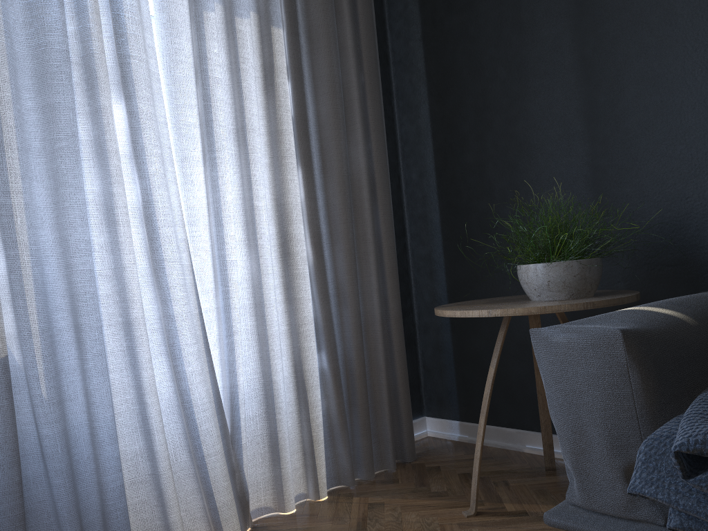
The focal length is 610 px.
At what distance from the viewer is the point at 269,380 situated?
1.94 metres

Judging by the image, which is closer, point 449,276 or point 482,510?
point 482,510

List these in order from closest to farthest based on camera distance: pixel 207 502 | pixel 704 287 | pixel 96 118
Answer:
pixel 96 118, pixel 207 502, pixel 704 287

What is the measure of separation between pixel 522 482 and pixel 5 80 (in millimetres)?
1886

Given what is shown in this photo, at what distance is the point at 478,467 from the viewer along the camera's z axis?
180cm

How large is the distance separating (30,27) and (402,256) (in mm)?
1635

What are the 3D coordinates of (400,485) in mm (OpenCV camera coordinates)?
(160, 722, 2103)

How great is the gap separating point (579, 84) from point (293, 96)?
97 centimetres

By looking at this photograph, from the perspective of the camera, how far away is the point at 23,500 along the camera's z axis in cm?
143

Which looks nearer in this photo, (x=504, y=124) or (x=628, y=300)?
(x=628, y=300)

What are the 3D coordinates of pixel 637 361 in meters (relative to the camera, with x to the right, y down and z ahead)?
(0.53, 0.16, 1.14)

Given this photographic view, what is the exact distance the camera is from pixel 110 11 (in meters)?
1.67

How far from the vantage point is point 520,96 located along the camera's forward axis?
2261 millimetres

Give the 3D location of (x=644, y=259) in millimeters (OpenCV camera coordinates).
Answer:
(936, -50, 1975)

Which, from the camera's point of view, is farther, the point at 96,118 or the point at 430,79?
the point at 430,79

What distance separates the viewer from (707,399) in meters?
1.10

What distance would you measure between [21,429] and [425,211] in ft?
5.67

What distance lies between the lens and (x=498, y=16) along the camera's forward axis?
7.57 ft

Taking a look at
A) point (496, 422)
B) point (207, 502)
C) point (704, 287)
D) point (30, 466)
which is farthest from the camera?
point (496, 422)

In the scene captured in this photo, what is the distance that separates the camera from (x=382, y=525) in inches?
70.2

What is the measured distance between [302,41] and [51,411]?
4.64 feet

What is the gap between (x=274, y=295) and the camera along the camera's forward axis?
197 centimetres

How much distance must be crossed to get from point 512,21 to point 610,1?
367mm
